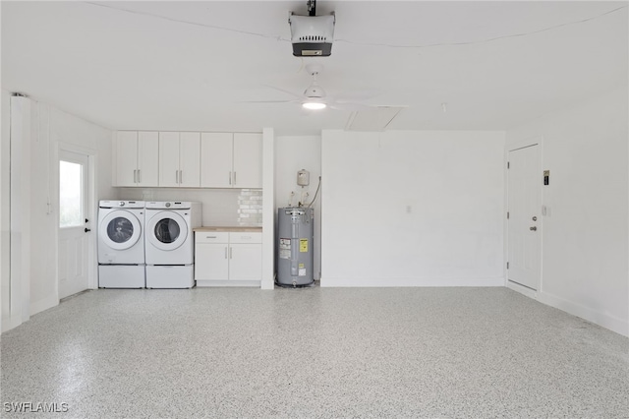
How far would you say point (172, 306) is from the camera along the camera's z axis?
4234 millimetres

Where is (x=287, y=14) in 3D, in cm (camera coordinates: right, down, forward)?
(-16, -114, 205)

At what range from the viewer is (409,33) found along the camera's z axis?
7.49ft

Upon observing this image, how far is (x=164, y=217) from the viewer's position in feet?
16.6

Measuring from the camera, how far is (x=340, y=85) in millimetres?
3217

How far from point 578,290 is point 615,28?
2803 mm

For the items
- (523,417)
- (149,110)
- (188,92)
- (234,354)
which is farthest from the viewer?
(149,110)

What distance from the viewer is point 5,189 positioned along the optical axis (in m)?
3.48

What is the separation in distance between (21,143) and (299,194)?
11.6 feet

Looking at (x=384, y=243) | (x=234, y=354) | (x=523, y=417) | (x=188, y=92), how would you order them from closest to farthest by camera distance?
(x=523, y=417), (x=234, y=354), (x=188, y=92), (x=384, y=243)

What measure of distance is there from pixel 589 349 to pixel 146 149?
586cm

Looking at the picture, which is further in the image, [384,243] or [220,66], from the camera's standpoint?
[384,243]

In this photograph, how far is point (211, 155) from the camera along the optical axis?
5.47 meters

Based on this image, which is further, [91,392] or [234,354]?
[234,354]

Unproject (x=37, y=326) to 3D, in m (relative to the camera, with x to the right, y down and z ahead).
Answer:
(-2.75, 1.16, 3.51)

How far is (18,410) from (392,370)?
2.39m

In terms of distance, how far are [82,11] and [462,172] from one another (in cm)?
489

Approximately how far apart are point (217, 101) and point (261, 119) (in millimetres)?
886

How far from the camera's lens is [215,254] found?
17.0ft

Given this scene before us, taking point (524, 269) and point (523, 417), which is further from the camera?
point (524, 269)

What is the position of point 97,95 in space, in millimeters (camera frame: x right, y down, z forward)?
(-2227, -1167, 3627)

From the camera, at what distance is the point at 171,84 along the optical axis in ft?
10.7

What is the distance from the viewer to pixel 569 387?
7.79 ft
